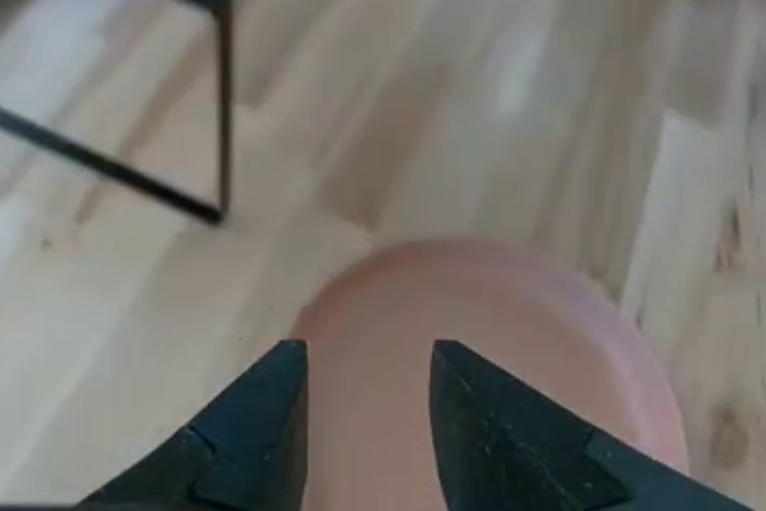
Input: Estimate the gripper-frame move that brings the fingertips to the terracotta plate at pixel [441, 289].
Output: right: 0.054 metres / down: 0.084 metres / forward: 0.232 metres
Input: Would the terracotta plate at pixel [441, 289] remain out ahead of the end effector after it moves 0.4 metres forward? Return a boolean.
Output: false
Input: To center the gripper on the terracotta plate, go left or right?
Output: right
